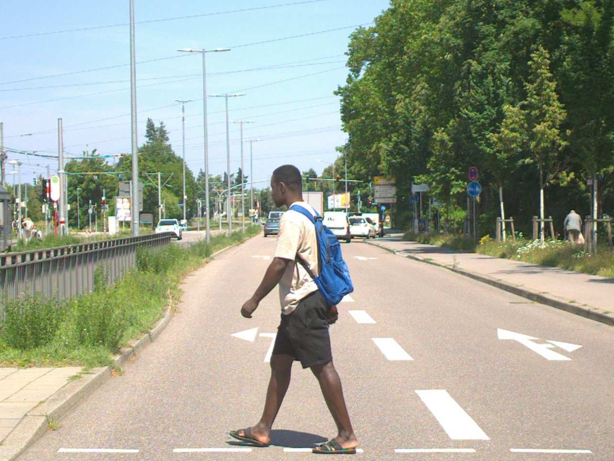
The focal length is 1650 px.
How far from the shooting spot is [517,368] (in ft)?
52.8

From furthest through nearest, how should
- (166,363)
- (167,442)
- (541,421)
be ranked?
(166,363), (541,421), (167,442)

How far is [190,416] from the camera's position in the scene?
1215 cm

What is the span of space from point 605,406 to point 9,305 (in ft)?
24.9

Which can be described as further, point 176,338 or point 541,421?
point 176,338

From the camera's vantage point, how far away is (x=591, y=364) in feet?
54.7

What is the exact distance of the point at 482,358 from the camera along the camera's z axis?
17315 mm

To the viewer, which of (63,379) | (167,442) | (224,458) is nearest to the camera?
(224,458)

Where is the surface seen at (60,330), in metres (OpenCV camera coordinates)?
(-2.39, 0.96, 16.01)

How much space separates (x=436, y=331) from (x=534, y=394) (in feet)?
24.2

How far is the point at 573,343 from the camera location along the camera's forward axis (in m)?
19.3

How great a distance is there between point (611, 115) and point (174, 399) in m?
29.7

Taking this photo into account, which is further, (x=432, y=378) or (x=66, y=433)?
(x=432, y=378)

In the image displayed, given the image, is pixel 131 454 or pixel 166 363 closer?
pixel 131 454

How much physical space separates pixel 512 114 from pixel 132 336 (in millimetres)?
44236

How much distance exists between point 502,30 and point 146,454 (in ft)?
168

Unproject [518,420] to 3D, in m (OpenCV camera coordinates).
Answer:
(1.54, 1.37, 11.96)

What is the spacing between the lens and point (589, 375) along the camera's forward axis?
15462 millimetres

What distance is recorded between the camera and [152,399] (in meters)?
13.4

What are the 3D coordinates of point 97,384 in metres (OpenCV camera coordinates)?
(-1.72, 1.25, 13.51)

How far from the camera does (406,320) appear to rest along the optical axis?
77.1 feet

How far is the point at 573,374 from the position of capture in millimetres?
15583

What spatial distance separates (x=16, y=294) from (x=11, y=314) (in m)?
2.30
